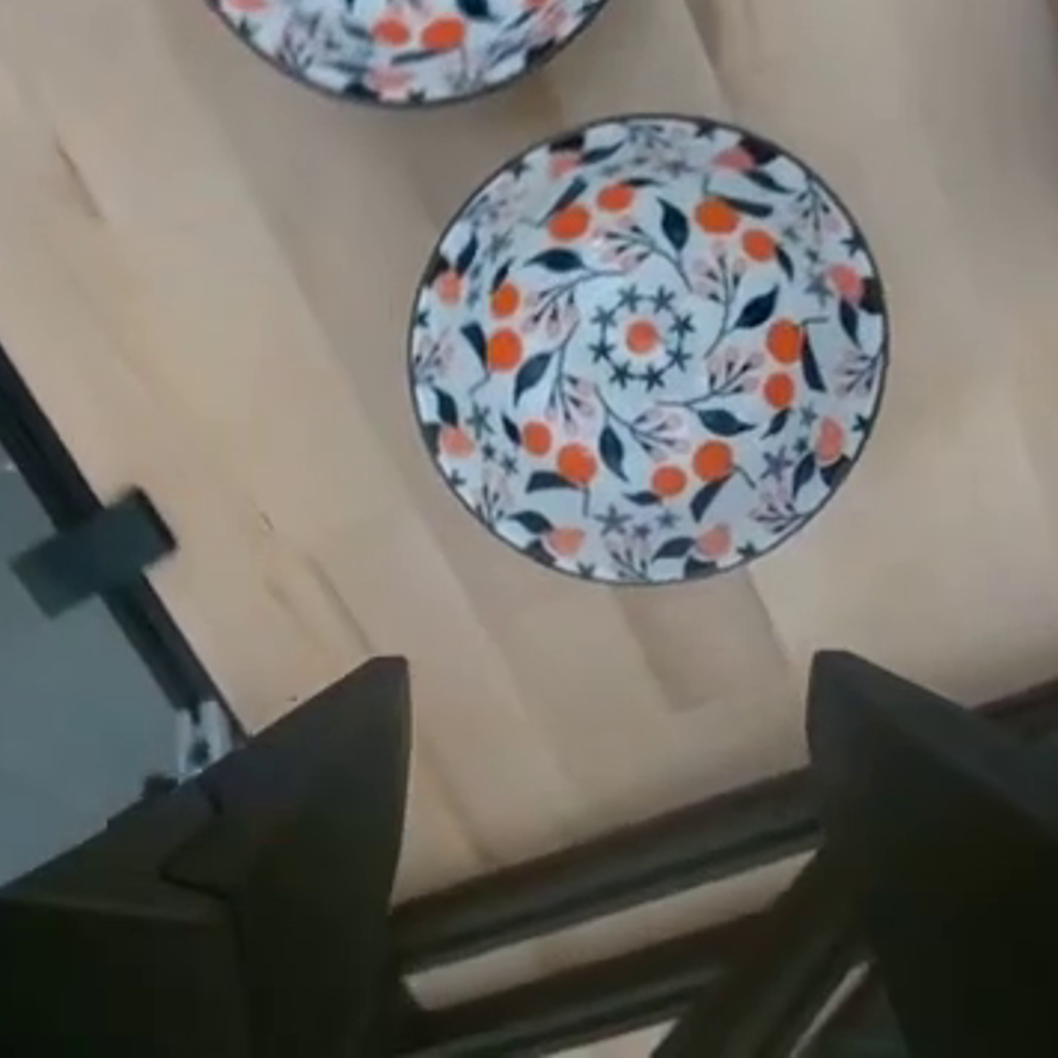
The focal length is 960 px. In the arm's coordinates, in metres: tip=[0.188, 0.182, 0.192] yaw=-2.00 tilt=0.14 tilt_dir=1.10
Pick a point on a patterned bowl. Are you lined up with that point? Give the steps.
Patterned bowl: at (649, 328)
Where the gripper would land: (651, 370)
Offset right in the picture ≈ -0.001 m
Offset up in the picture ≈ 0.013 m
Picture right, in the arm's axes = (cos(yaw), sin(yaw)) = (cos(-2.00), sin(-2.00)) = (-0.416, -0.909)
Picture up, in the arm's axes = (-sin(yaw), cos(yaw)) = (0.909, -0.416)
Move = offset right × picture right + offset up × picture up = -0.001 × (-0.416, -0.909) + 0.013 × (0.909, -0.416) = (0.012, -0.004) m
New position = tip + move = (0.188, 0.182) + (0.012, -0.004) = (0.200, 0.178) m
Distance to move = √(0.012² + (-0.004)²) = 0.013 m
Lined up (within 0.02 m)? 0.013 < 0.02, so yes
